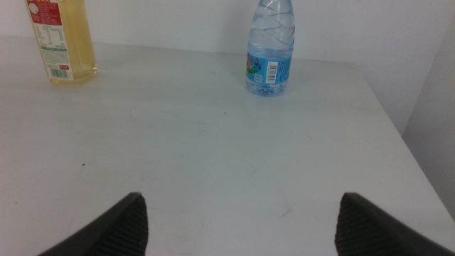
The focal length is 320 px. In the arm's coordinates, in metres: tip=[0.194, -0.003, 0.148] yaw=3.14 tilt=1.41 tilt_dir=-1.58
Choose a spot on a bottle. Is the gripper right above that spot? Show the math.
Bottle: pixel (271, 42)
Going straight down, the gripper lands: below the image
Offset right in the image ≈ 0.055 m
Offset up in the image ≈ 0.355 m
Image right, in the arm's axes = (cos(yaw), sin(yaw)) = (cos(3.14), sin(3.14)) = (-1.000, 0.002)
Image up, in the arm's axes = (-sin(yaw), cos(yaw)) = (-0.002, -1.000)
Move = offset right × image right + offset up × image up = 0.055 × (-1.000, 0.002) + 0.355 × (-0.002, -1.000) = (-0.056, -0.355) m
Goal = tip + move = (0.194, -0.003) + (-0.056, -0.355) = (0.138, -0.358) m
Length of the move = √((-0.056)² + (-0.355)²) = 0.359 m
Lined up (within 0.02 m)? 0.359 ≥ 0.02, so no
